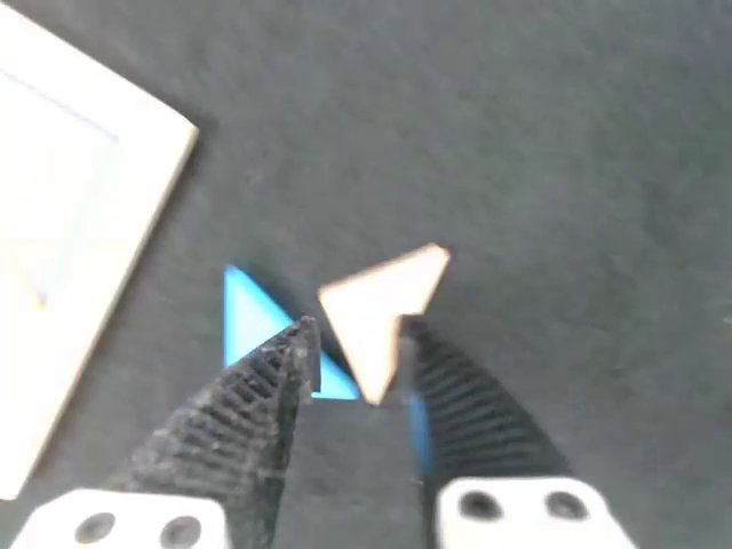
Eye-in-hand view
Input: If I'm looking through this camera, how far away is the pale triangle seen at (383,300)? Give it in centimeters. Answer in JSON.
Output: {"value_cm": 15.6}
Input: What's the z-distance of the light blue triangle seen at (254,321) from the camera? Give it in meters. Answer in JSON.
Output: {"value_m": 0.149}
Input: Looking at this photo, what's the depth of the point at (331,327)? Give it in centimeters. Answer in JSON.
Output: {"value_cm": 15.8}
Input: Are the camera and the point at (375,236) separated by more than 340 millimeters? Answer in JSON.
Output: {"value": false}
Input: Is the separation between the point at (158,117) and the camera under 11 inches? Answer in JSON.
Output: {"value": true}
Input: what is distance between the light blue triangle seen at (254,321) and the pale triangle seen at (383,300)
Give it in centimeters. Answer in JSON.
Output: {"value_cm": 3.8}
